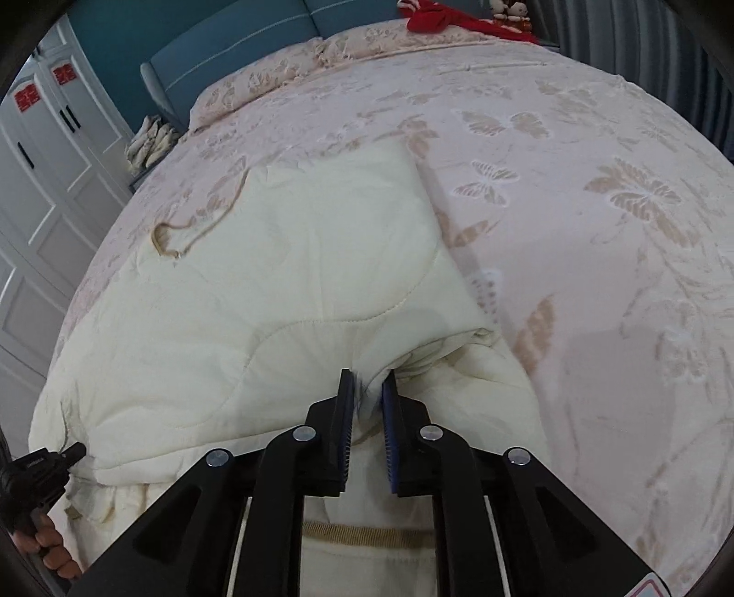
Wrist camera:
Q: Where in the image can you see a pink bedspread?
A: (596, 206)
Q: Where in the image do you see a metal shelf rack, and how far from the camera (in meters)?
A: metal shelf rack not found
